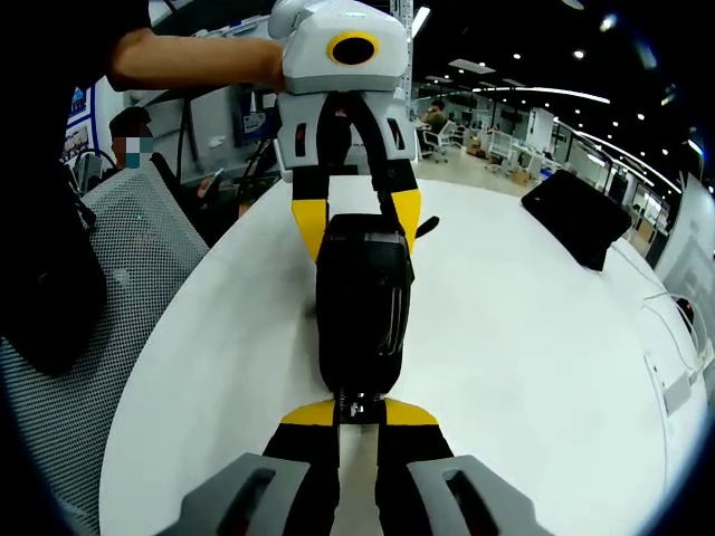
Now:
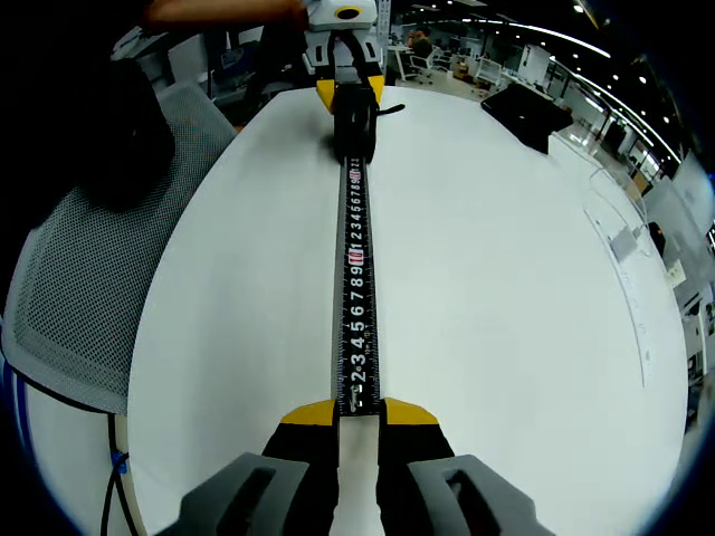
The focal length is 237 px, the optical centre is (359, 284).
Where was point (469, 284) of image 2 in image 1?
out of view
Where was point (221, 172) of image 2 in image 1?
[166, 341]
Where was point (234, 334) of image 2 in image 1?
out of view
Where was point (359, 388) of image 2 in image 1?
out of view
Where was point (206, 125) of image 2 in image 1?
[161, 242]
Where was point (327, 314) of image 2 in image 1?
out of view
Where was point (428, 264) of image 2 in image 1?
out of view
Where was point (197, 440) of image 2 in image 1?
out of view
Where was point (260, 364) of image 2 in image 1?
out of view
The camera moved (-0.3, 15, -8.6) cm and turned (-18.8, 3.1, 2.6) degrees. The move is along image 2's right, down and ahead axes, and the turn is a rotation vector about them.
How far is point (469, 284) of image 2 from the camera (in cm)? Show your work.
Same point in image 1: out of view, so can't triangulate
Depth by eye ≈ 17.1 cm
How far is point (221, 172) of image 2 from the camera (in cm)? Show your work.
Same point in image 1: (166, 341)
Lens distortion: too large to triangulate
Depth by eye ≈ 24.0 cm
